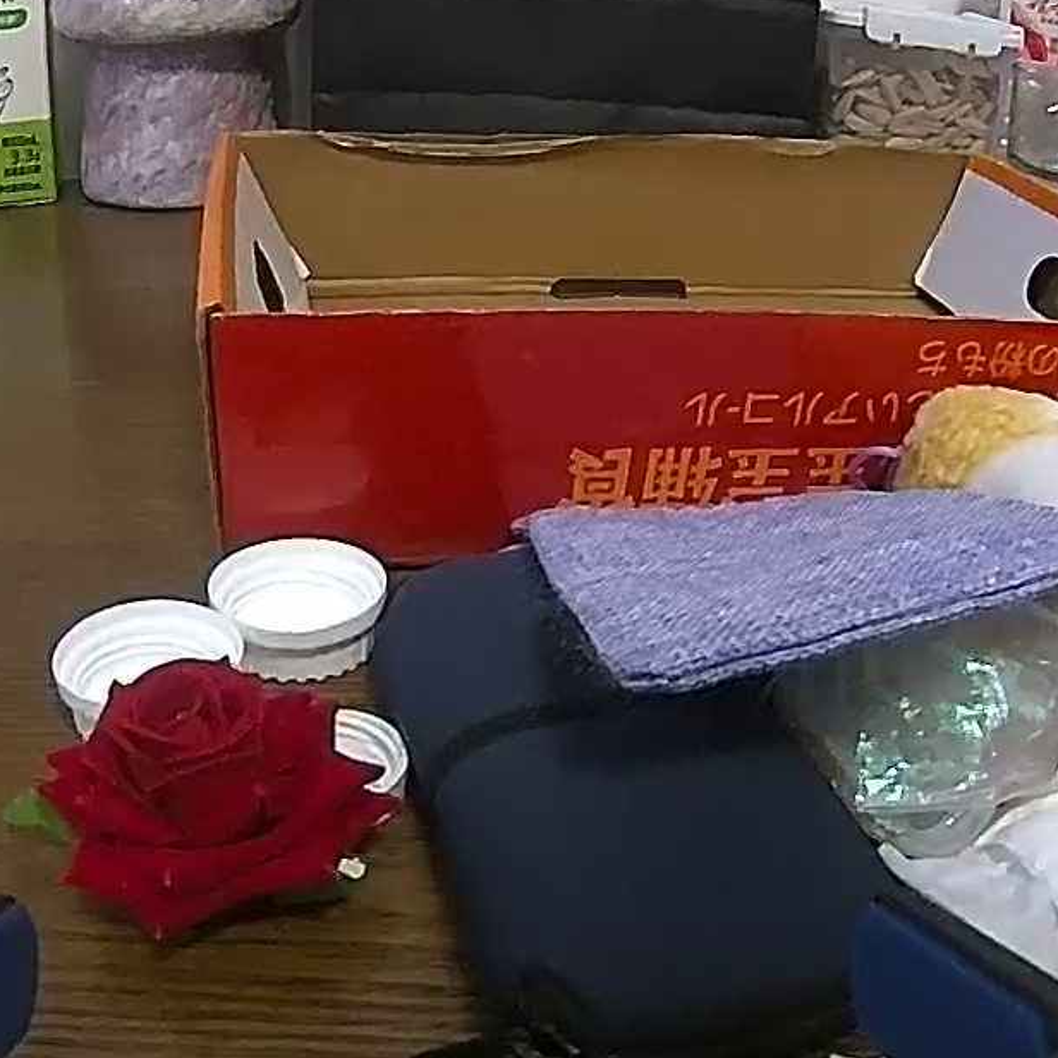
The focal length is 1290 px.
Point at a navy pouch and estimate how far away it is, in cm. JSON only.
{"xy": [651, 868], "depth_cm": 20.3}
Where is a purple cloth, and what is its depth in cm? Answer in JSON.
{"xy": [681, 596], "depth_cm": 22.0}
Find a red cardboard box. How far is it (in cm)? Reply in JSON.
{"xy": [442, 340], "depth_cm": 29.8}
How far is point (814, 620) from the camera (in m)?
0.201
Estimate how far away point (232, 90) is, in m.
0.629
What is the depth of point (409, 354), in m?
0.299
